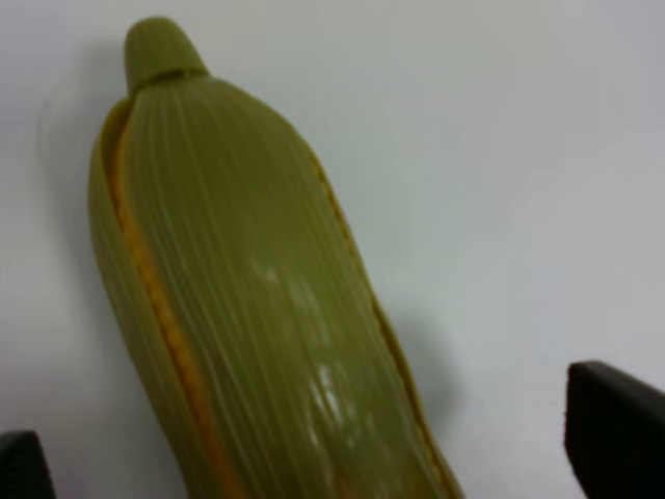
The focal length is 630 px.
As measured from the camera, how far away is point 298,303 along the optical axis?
0.328 feet

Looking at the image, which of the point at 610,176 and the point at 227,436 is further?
the point at 610,176

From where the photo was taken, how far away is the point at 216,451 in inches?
3.96

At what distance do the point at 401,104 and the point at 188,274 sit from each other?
0.243 ft

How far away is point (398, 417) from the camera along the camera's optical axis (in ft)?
0.335

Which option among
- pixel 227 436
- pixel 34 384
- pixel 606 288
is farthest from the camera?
pixel 606 288

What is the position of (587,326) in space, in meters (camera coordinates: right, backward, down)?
(0.061, -0.151, 0.019)

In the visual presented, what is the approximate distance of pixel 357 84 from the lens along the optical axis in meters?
0.150

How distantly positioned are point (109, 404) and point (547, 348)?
97mm

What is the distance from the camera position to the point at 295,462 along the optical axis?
9.5 cm

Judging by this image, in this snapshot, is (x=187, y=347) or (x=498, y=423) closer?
(x=187, y=347)

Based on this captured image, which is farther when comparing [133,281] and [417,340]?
[417,340]

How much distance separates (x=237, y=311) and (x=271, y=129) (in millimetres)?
35

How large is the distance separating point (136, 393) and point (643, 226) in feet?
0.412

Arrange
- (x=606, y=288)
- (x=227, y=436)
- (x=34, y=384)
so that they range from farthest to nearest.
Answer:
(x=606, y=288)
(x=34, y=384)
(x=227, y=436)

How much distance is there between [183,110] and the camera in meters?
0.113

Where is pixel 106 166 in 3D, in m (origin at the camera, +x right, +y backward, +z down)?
(-0.041, -0.116, -0.014)

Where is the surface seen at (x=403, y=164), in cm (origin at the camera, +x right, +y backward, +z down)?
(1.7, -14.9, -1.9)

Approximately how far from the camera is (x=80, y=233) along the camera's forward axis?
132 millimetres

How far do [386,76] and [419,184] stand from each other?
2.7 cm

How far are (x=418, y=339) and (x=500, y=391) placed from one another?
22 millimetres

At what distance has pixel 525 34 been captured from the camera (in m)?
0.162

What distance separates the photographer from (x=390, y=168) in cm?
14.8
